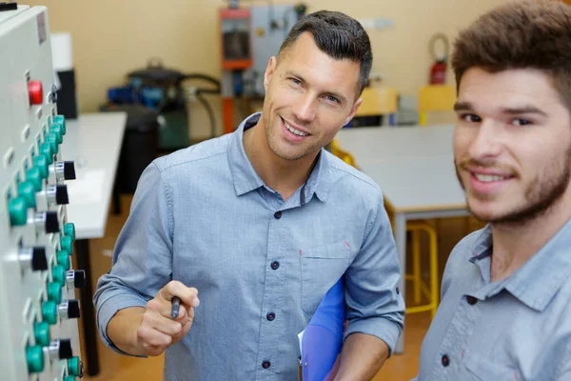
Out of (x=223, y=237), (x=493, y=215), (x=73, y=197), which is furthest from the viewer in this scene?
(x=73, y=197)

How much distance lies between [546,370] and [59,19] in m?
5.64

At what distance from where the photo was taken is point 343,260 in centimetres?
149

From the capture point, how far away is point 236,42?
5.49 meters

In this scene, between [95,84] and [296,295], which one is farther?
[95,84]

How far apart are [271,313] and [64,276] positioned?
532 millimetres

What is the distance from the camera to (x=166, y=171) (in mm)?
1435

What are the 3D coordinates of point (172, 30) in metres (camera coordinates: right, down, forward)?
(-1.05, -1.49, 5.84)

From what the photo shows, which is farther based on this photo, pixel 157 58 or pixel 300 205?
pixel 157 58

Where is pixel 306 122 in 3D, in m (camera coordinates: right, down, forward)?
(0.05, -0.15, 1.38)

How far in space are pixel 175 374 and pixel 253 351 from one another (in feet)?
0.73

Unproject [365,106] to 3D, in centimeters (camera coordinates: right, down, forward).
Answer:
(59, -62, 461)

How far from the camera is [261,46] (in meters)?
5.57

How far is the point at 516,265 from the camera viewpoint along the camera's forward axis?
107cm

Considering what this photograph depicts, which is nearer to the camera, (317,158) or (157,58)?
(317,158)

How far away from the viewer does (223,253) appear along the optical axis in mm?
1422

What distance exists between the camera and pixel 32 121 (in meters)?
0.92

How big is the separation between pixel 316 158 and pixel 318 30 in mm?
306

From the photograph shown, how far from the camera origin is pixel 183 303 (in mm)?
1099

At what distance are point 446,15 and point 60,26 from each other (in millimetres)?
3661

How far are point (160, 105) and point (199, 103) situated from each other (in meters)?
0.56

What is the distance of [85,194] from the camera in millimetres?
2812

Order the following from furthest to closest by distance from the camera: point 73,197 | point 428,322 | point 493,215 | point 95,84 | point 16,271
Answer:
point 95,84 → point 428,322 → point 73,197 → point 493,215 → point 16,271
